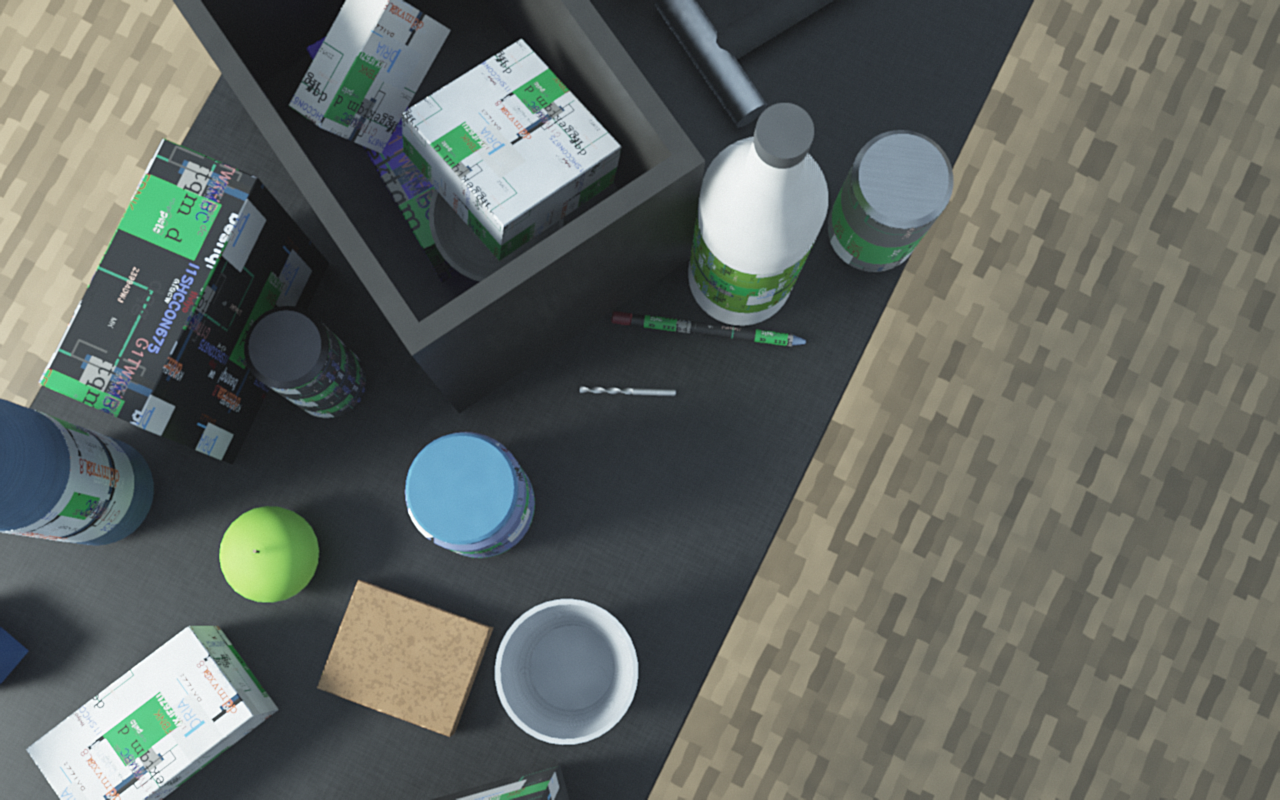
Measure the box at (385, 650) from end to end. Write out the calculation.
Real size ≈ 9.7 cm
Edge pixels: (338, 633), (472, 682)
Apparent size = sqrt((472 - 338)^2 + (682 - 633)^2) = 143 px
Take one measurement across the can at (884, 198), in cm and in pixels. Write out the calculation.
Real size ≈ 6.3 cm
Edge pixels: (848, 174), (929, 228)
Apparent size = sqrt((929 - 848)^2 + (228 - 174)^2) = 97 px
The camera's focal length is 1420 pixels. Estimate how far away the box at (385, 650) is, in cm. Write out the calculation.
Distance = focal length * real size / apparent size = 1420 * 9.7 / 143 = 96.3 cm
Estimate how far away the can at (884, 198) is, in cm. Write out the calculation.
Distance = focal length * real size / apparent size = 1420 * 6.3 / 97 = 92.2 cm
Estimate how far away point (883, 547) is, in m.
1.829
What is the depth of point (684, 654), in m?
0.984
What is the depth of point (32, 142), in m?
1.908
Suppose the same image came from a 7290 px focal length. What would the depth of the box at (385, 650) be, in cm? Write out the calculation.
Distance = focal length * real size / apparent size = 7290 * 9.7 / 143 = 494.5 cm
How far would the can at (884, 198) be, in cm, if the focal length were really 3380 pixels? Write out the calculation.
Distance = focal length * real size / apparent size = 3380 * 6.3 / 97 = 219.5 cm
